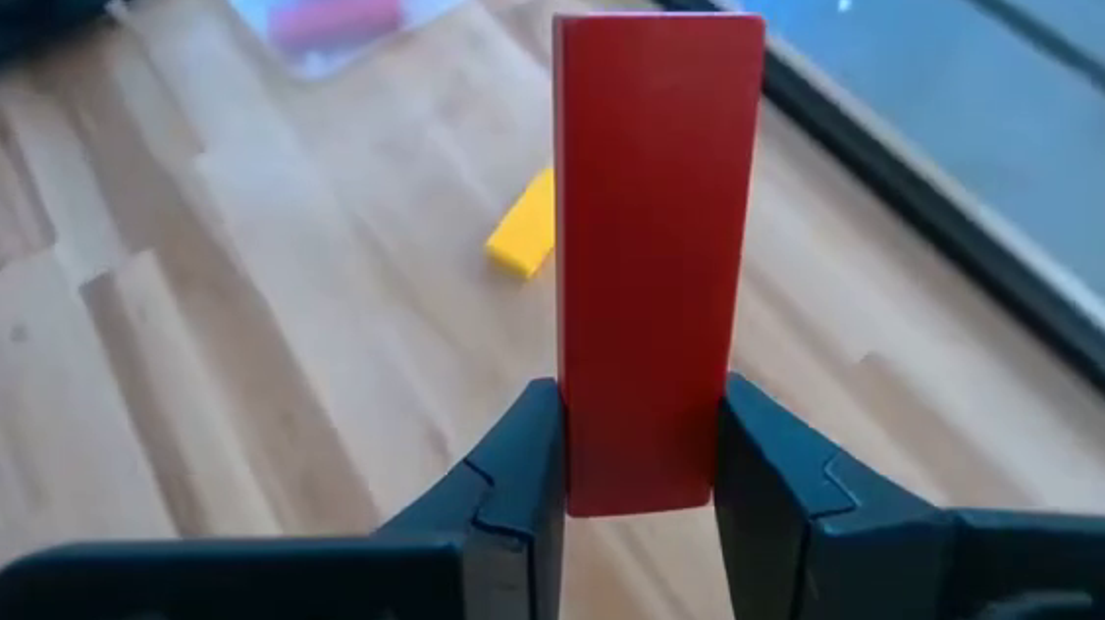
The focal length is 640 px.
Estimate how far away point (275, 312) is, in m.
0.36
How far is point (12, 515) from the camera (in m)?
0.32
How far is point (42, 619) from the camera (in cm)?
3.7
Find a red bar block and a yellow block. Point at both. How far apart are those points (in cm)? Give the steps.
Red bar block: at (656, 71), depth ~ 7.5 cm
Yellow block: at (521, 244), depth ~ 35.4 cm
Gap in the image plane ~ 3.7 cm
Depth gap = 35.4 - 7.5 = 27.9 cm
Total distance = sqrt(gap in the image plane**2 + depth gap**2) = sqrt(3.7**2 + 27.9**2) = 28.1 cm
